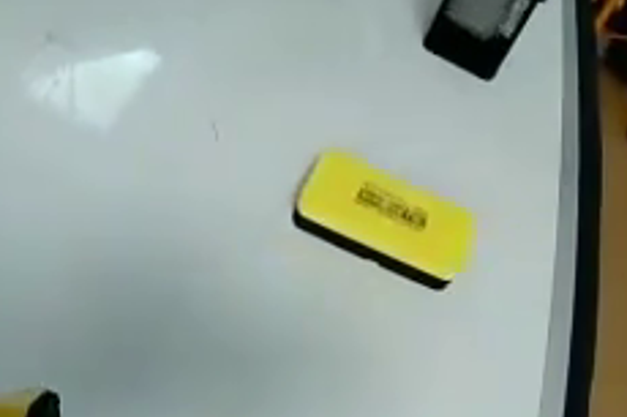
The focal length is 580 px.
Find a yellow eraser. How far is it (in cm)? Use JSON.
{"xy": [358, 208], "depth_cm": 35.0}
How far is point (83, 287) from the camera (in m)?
0.287
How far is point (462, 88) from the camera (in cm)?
48.9
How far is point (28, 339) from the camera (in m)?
0.257
